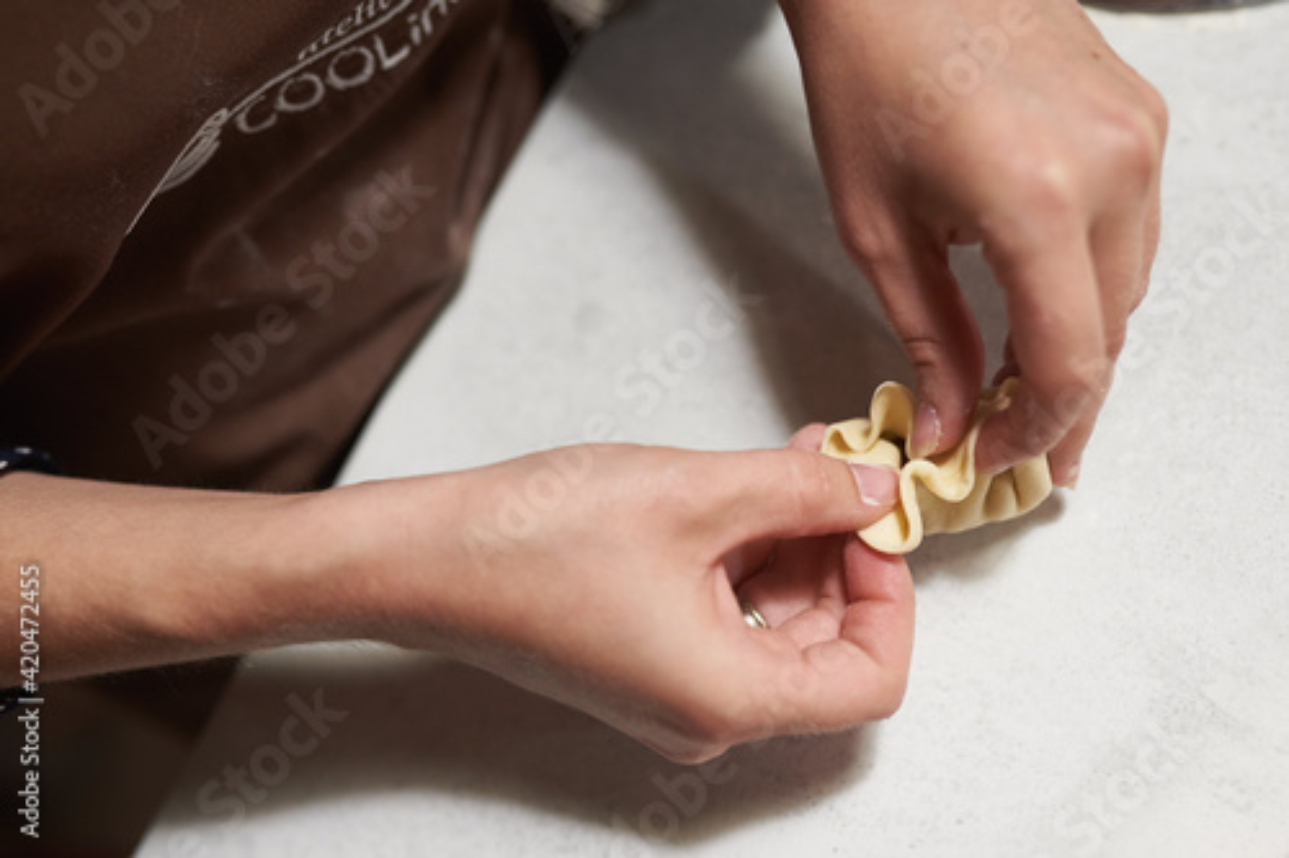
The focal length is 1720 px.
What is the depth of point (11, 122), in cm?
42.1
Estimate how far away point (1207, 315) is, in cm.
48.6
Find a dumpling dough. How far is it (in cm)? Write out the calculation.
Position in the image: (937, 475)
Endpoints: (823, 439), (1042, 501)
Span in pixels = sqrt((1042 - 823)**2 + (501 - 439)**2) = 228 px
Actual span ~ 6.0 cm
Distance from the camera = focal length * actual span / span in pixels = 1720 * 6.0 / 228 = 45.3 cm
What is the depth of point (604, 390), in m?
0.529
